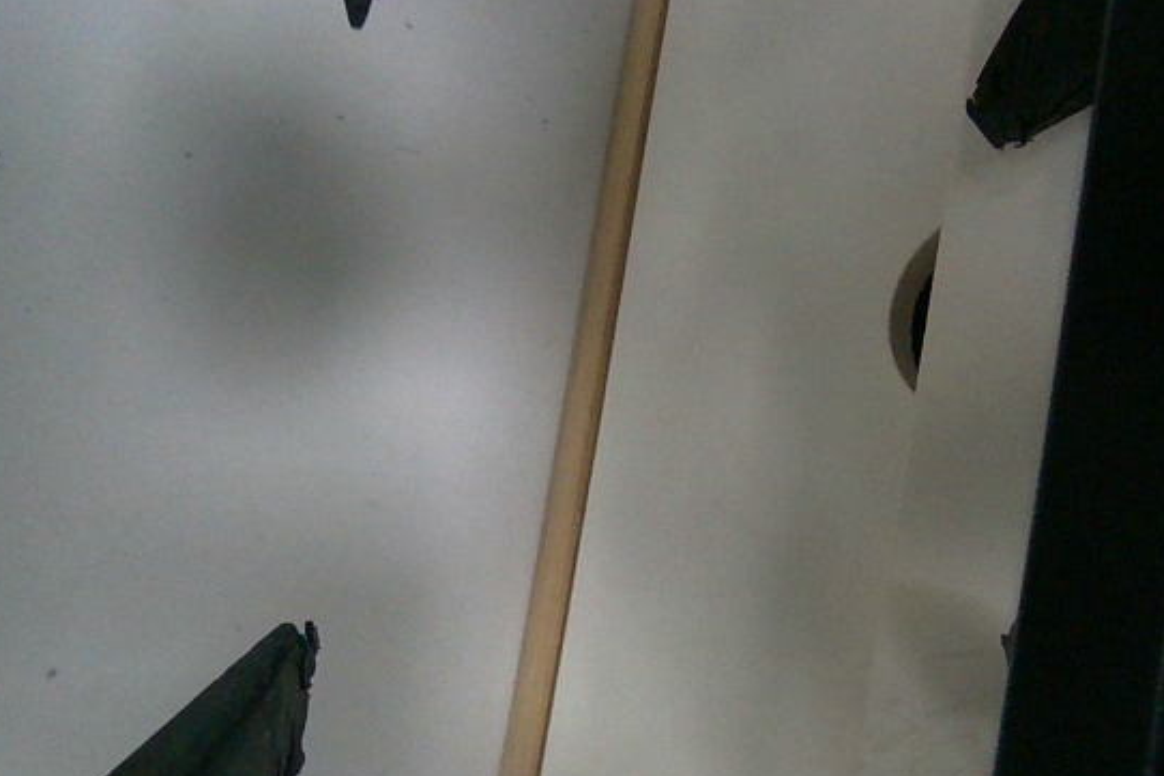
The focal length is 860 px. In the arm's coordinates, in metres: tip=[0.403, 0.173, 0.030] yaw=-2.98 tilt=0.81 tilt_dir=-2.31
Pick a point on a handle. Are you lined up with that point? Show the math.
Handle: at (1113, 469)
Where the gripper would land, going straight down: (622, 627)
Gap right in the image ≈ 0.005 m
Gap up in the image ≈ 0.023 m
Image right, in the arm's axes = (cos(yaw), sin(yaw)) = (cos(-2.98), sin(-2.98)) = (-0.987, -0.161)
Image up, in the arm's axes = (-sin(yaw), cos(yaw)) = (0.161, -0.987)
Move = gap right × image right + gap up × image up = 0.005 × (-0.987, -0.161) + 0.023 × (0.161, -0.987) = (-0.001, -0.024) m
New position = tip + move = (0.403, 0.173) + (-0.001, -0.024) = (0.402, 0.149) m
Distance to move = √((-0.001)² + (-0.024)²) = 0.024 m
Lined up (within 0.02 m)? 0.024 ≥ 0.02, so no
